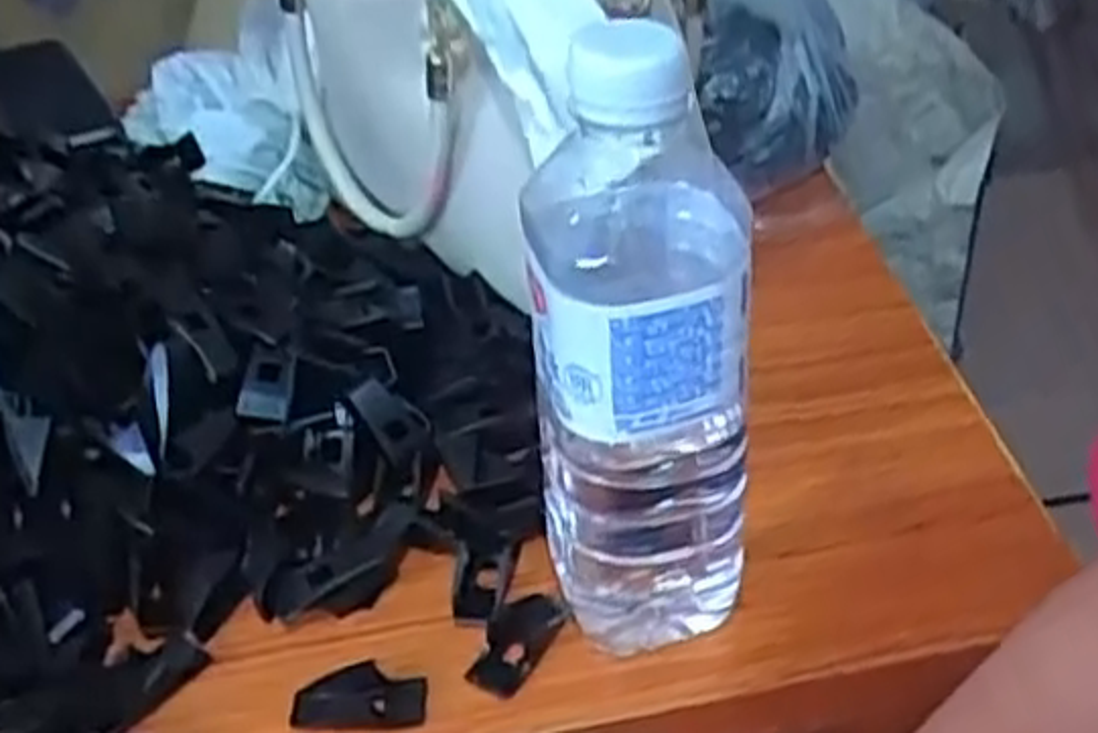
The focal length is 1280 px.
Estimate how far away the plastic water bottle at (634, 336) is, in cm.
39.6
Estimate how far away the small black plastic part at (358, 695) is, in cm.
42.3
